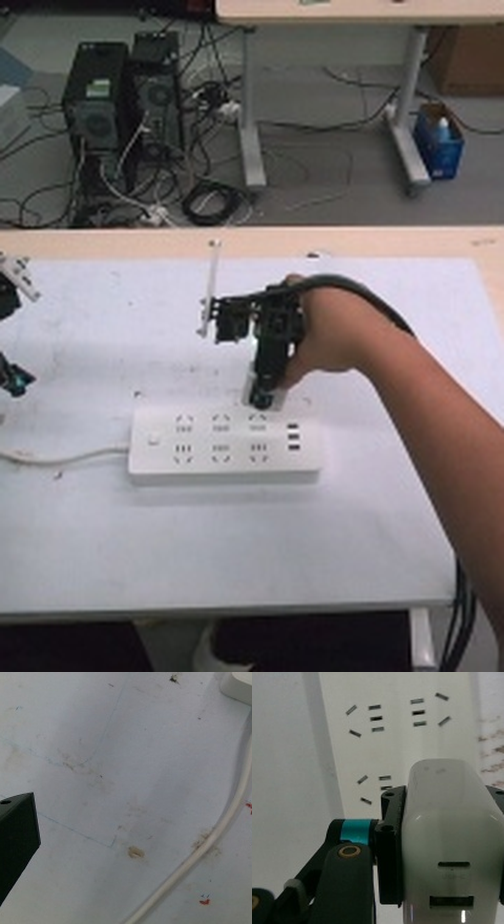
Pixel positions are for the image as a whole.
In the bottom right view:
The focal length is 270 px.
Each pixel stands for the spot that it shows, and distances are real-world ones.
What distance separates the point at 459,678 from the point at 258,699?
0.478 feet

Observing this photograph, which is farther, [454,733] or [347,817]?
[347,817]

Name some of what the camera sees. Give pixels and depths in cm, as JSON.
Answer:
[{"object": "white charger block", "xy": [453, 847], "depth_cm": 7.0}]

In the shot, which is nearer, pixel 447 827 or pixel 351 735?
pixel 447 827

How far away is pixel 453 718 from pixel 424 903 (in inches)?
4.19

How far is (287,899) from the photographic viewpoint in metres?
0.066

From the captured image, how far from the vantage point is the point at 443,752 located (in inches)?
5.96

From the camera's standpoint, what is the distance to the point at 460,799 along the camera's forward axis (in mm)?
72

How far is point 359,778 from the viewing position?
0.552 feet

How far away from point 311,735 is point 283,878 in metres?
0.122

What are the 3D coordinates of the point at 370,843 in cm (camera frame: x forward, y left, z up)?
(8.3, 0.2, -1.4)

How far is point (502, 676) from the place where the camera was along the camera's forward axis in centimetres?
15.8

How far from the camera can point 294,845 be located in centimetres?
22.6

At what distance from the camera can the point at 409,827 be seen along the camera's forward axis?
71 millimetres

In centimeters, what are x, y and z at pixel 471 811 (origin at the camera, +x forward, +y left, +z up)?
(6.7, -2.5, -0.4)

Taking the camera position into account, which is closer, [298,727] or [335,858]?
[335,858]

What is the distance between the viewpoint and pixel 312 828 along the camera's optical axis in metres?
0.218
